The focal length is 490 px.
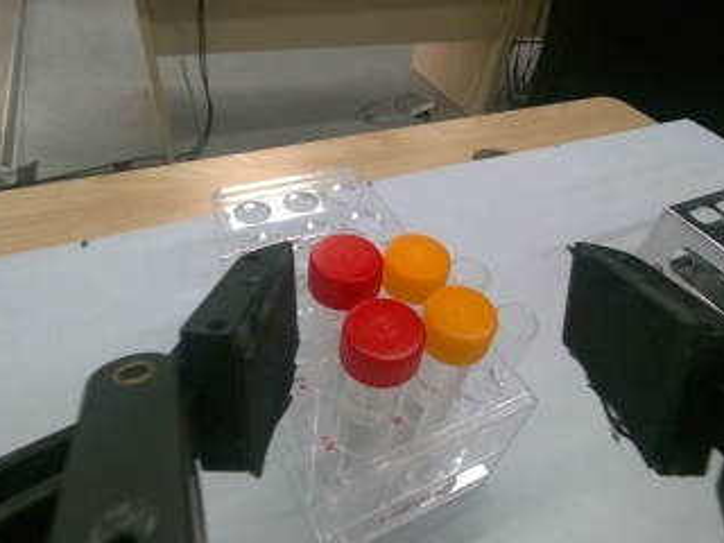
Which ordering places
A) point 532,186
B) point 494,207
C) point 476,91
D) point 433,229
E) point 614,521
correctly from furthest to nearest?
point 476,91
point 532,186
point 494,207
point 433,229
point 614,521

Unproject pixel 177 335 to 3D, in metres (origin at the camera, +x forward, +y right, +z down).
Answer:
(0.267, -0.099, 0.035)

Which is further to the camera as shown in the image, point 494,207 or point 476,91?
point 476,91

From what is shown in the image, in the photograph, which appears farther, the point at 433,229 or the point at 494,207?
the point at 494,207

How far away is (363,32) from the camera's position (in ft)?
4.997

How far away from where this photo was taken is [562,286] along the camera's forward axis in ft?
1.052

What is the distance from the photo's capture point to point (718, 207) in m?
0.272

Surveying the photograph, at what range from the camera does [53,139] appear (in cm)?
162.1

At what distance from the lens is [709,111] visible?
101.6 centimetres

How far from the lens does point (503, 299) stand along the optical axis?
0.307m

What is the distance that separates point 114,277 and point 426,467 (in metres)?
0.217

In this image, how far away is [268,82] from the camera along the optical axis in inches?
82.11

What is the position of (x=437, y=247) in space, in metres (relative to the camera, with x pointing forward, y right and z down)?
(0.150, 0.023, -0.007)

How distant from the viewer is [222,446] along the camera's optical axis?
76mm

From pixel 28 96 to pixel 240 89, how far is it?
749 mm

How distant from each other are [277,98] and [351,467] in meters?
2.005

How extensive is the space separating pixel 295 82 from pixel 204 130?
56.6cm
